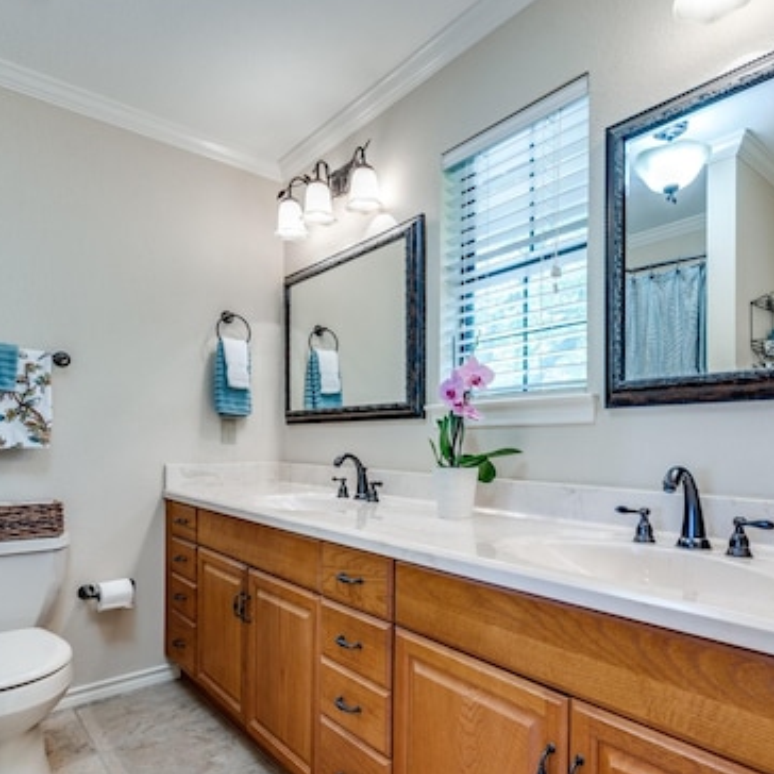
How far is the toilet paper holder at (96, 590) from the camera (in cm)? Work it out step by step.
Edge pixels: (77, 590), (135, 588)
Actual size ≈ 23.4 cm
Size in pixels = √((135 - 77)² + (590 - 588)²) = 58 px
Focal length ≈ 550 px
Depth = focal length · actual size / size in pixels = 550 · 23.4 / 58 = 221.9 cm
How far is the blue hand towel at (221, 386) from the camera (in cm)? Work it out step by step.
Edge pixels: (222, 342), (222, 417)
Actual size ≈ 34.2 cm
Size in pixels = 417 - 342 = 75 px
Depth = focal length · actual size / size in pixels = 550 · 34.2 / 75 = 250.8 cm
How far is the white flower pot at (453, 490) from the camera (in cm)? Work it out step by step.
Edge pixels: (456, 467), (456, 520)
Actual size ≈ 15.5 cm
Size in pixels = 520 - 467 = 53 px
Depth = focal length · actual size / size in pixels = 550 · 15.5 / 53 = 160.8 cm
